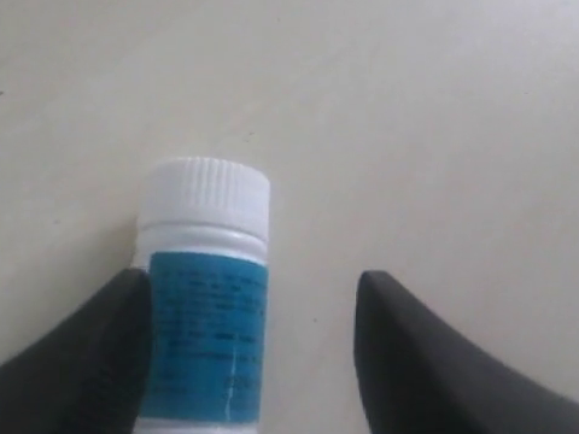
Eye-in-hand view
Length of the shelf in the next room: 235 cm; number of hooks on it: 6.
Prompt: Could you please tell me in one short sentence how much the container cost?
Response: I'm sorry, but I can't tell its price from the photo.

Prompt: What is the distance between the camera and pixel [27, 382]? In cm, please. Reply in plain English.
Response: The range from the camera to pixel [27, 382] is 7 centimeters.

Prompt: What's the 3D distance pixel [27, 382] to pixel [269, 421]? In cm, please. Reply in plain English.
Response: The distance separating pixel [27, 382] and pixel [269, 421] is roughly 10 centimeters.

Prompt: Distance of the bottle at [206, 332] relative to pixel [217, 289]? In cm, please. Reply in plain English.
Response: distance from pixel [217, 289] to the bottle at [206, 332] is roughly 1 centimeter

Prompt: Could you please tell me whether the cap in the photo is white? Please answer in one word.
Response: Yes

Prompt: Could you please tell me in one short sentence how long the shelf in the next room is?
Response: The shelf in the next room is 235 cm long.

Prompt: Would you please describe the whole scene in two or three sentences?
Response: A small white bottle with a blue label lies on a plain, pale surface. Two dark, blurry gripper fingers reach in from the bottom of the view, with the bottle close to the left one. The rest of the surface is mostly empty, apart from a few tiny specks.

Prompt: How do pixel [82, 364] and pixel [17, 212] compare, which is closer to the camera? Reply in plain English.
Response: From the camera's viewpoint, the closer of pixel [82, 364] and pixel [17, 212] is pixel [82, 364].

